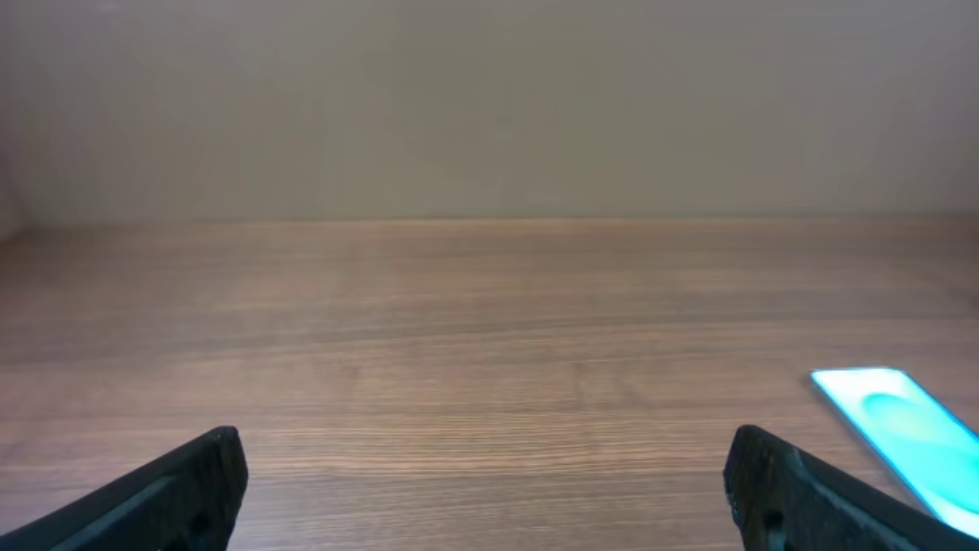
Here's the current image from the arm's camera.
Operator: Looking down from my wrist, is the phone off to my left? Answer yes or no.
Robot: No.
